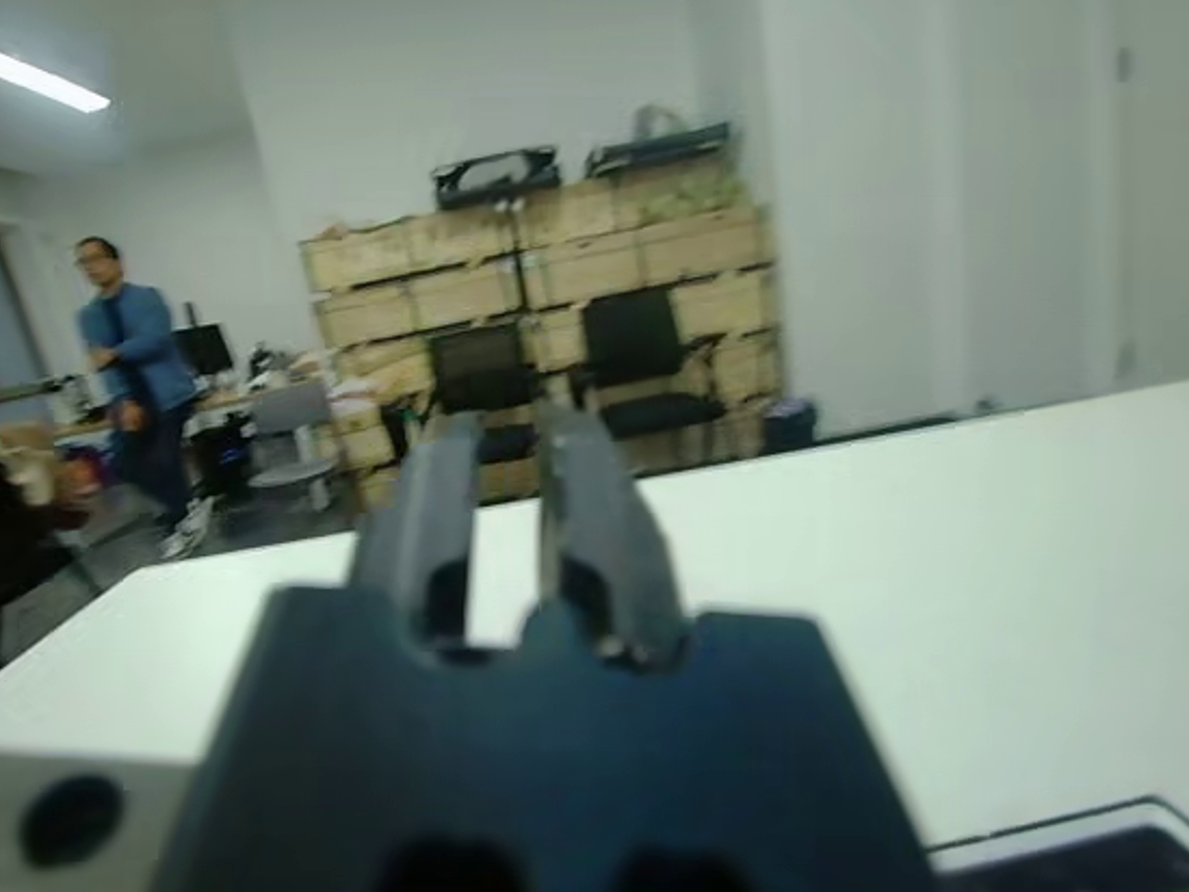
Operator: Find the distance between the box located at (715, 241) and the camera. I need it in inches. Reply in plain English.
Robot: Measured from the camera, the box located at (715, 241) is 115.3in away.
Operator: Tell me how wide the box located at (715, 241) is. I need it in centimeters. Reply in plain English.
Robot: The real-world width of the box located at (715, 241) is close to 25.1cm.
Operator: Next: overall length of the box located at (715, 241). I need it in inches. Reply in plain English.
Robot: The real-world length of the box located at (715, 241) comes to approximately 21.8in.
